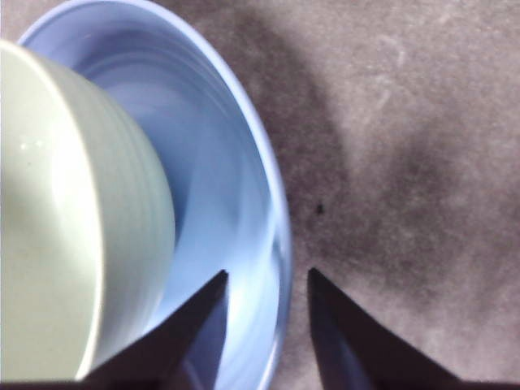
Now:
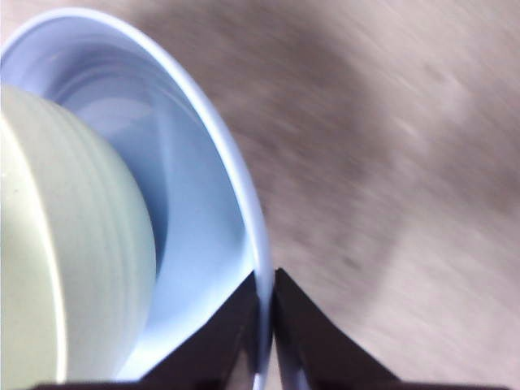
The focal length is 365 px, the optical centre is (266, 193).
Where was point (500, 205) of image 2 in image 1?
[493, 128]
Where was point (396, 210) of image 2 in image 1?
[371, 144]
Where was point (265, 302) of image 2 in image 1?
moved
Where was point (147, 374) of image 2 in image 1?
on the gripper
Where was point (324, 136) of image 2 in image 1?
[292, 62]
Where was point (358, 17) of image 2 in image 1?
out of view
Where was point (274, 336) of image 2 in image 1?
on the gripper
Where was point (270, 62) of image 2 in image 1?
out of view
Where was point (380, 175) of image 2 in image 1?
[354, 103]
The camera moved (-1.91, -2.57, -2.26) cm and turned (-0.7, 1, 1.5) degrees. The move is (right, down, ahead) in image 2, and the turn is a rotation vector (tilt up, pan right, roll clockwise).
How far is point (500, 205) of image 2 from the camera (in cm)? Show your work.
In image 1: (493, 128)
Lens distortion: small
Without the rotation = (493, 128) rotated by (0.7, -1, -1.5) degrees = (483, 118)
Parallax in y = 118 - 205 = -87 px
Pixels from centre = 118 - 193 = -75 px
Depth = (focal length * move down - pixels from centre * move ahead) / parallax = (365 * (-2.57) - (-75) * (-2.26)) / (-87) = (-938.05 - 169.5) / (-87) = -1107.55 / (-87) = 12.7 cm
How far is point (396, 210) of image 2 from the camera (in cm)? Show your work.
In image 1: (371, 144)
Lens distortion: small
Without the rotation = (371, 144) rotated by (0.7, -1, -1.5) degrees = (363, 137)
Parallax in y = 137 - 210 = -73 px
Pixels from centre = 137 - 193 = -56 px
Depth = (focal length * move down - pixels from centre * move ahead) / parallax = (365 * (-2.57) - (-56) * (-2.26)) / (-73) = (-938.05 - 126.56) / (-73) = -1064.61 / (-73) = 14.6 cm
